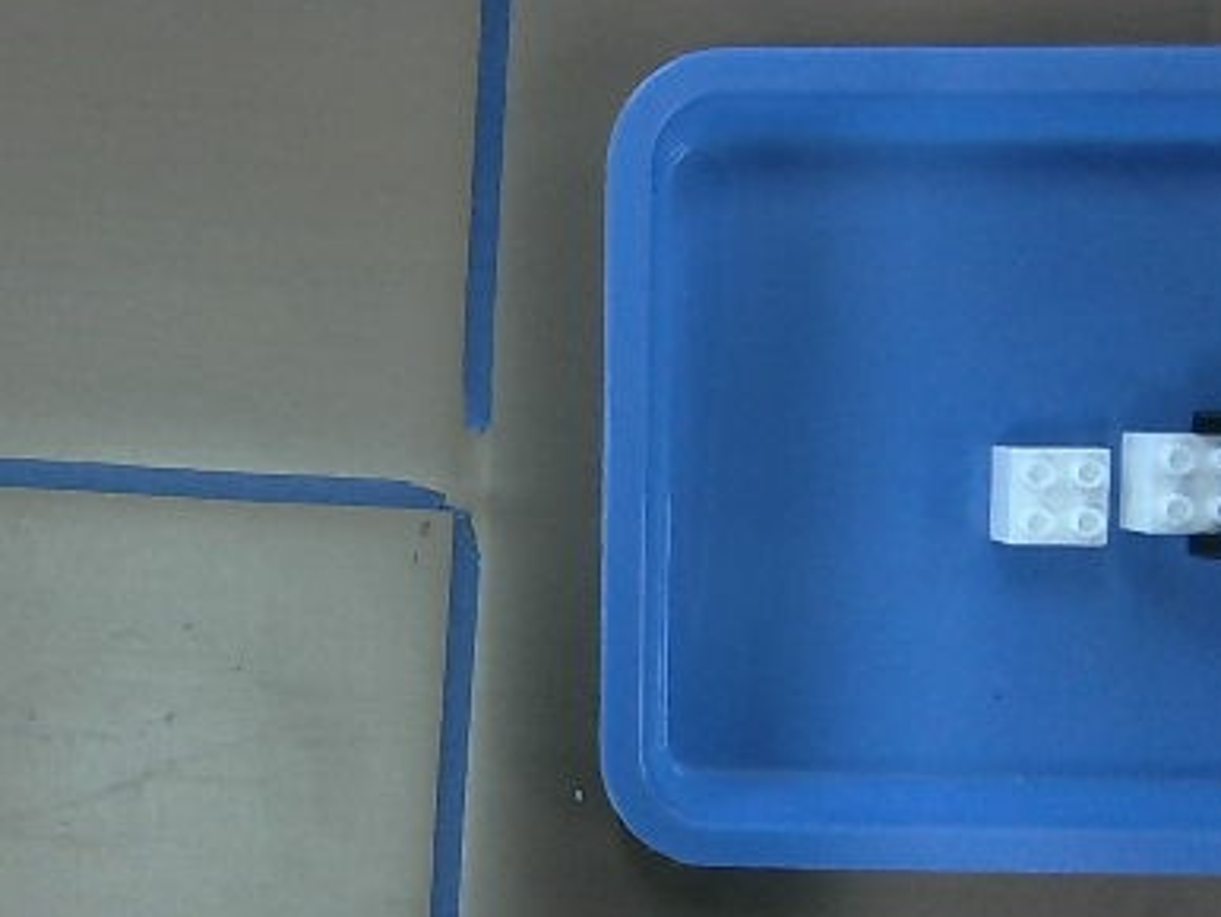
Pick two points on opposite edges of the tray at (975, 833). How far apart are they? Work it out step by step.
Real size: about 26.4 cm
Opposite edges: (1009, 49), (1009, 871)
Size in the image = 871 - 49 = 822 px
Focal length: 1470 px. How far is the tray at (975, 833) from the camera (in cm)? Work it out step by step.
Distance from the camera = focal length * real size / size in the image = 1470 * 26.4 / 822 = 47.2 cm
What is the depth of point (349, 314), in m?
0.51
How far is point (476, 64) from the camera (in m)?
0.50
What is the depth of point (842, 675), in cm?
50.8
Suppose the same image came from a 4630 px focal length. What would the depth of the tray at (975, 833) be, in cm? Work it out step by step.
Distance from the camera = focal length * real size / size in the image = 4630 * 26.4 / 822 = 148.7 cm
